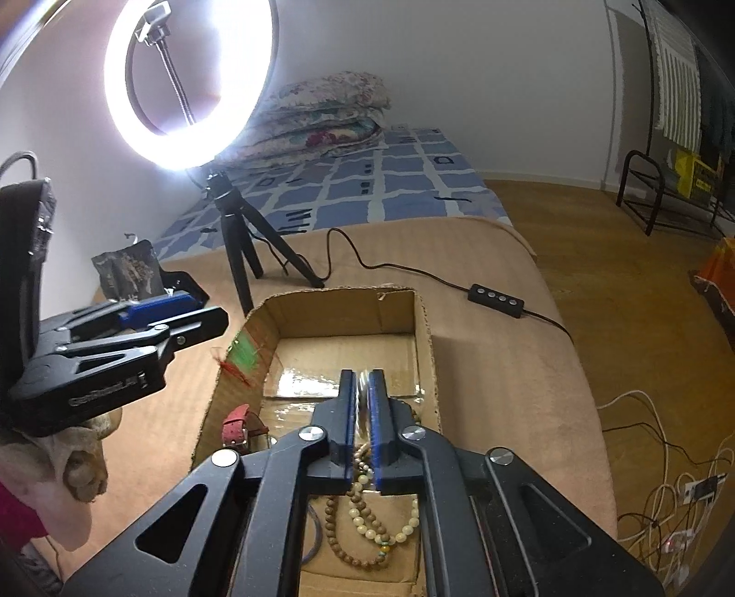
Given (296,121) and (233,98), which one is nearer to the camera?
(233,98)

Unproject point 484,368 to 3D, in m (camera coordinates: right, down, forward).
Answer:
(0.121, 0.062, 0.254)

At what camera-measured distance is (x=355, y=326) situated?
0.296 m

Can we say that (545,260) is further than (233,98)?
Yes

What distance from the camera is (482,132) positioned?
3.878 feet

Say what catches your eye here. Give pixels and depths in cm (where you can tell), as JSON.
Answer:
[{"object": "black tripod", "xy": [239, 239], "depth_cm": 30.0}, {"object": "blue checked cover", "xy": [368, 193], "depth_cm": 62.9}, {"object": "red-strapped watch", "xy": [237, 425], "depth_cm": 18.6}, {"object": "green pendant", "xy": [246, 356], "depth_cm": 25.6}, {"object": "open cardboard box", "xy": [421, 322]}, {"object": "pale bead necklace", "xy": [368, 528]}]

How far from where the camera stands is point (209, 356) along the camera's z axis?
1.062 ft

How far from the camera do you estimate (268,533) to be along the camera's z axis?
1.62 inches

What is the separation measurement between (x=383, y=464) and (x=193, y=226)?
878 mm

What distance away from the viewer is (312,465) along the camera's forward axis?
7.0 cm

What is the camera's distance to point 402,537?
5.79 inches

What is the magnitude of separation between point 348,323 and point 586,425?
0.882 feet

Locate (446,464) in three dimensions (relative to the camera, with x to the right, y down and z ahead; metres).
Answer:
(0.022, 0.042, 0.063)

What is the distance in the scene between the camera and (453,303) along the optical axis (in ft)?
1.059

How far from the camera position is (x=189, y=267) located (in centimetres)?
50.7

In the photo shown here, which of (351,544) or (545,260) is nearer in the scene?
(351,544)

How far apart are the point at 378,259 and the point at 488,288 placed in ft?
0.538

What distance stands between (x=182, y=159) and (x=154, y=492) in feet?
1.192
